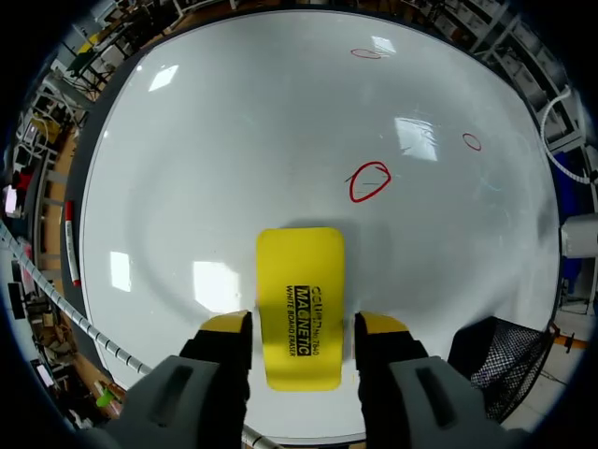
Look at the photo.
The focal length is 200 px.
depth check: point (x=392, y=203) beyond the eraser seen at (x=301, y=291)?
Yes

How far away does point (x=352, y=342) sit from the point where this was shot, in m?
0.127 m, roughly.

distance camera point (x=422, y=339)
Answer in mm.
Close to 125 mm.

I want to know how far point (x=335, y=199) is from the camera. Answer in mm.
Close to 135 mm.

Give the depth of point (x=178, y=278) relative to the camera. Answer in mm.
I'd say 131 mm.

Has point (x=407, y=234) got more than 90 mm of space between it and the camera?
Yes

